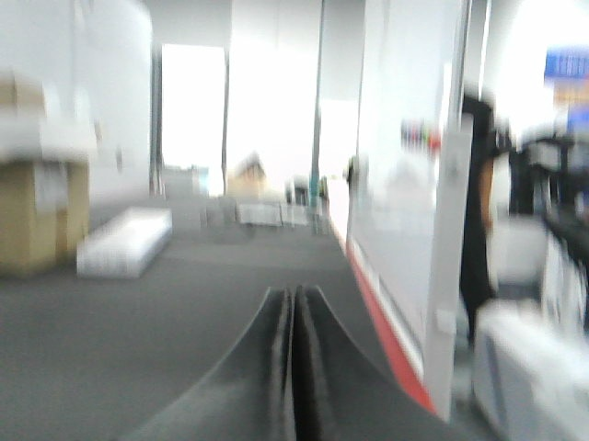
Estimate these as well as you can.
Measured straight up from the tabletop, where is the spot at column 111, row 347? about 0.0 centimeters
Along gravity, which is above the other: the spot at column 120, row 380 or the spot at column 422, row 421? the spot at column 422, row 421
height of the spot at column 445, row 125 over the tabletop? about 31.9 centimeters
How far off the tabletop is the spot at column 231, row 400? about 24.7 centimeters
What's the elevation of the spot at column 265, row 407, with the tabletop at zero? about 24.7 centimeters
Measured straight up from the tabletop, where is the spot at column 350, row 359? about 24.7 centimeters
